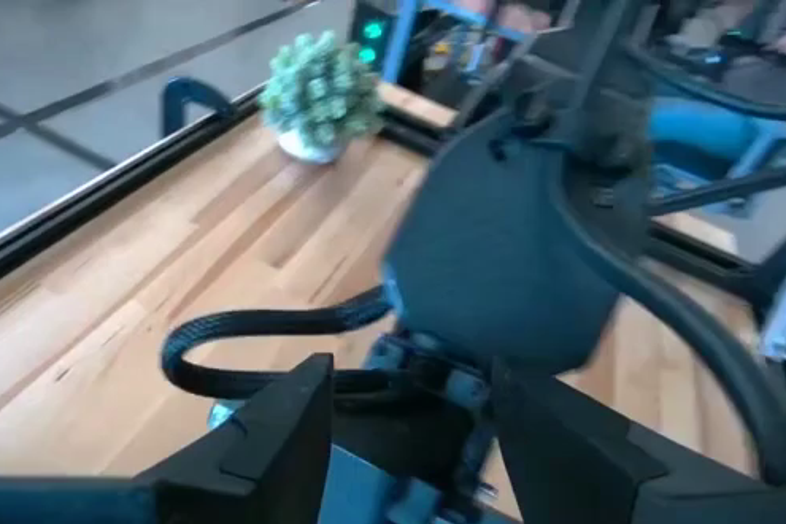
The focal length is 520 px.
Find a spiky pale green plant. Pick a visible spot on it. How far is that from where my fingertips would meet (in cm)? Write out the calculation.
Where the fingertips would meet: at (422, 380), depth ≈ 11.0 cm
Spiky pale green plant: at (319, 100), depth ≈ 58.2 cm
Forward = object depth - fingertip depth = 58.2 - 11.0 = 47.2 cm
Right of the fingertips ≈ -7.3 cm
Down from the fingertips ≈ -23.4 cm
Straight-line distance = √(forward² + right² + down²) = √(47.2² + (-7.3)² + (-23.4)²) = 53.2 cm
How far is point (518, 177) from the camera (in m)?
0.162
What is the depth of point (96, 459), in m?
0.356
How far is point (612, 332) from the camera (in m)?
0.590
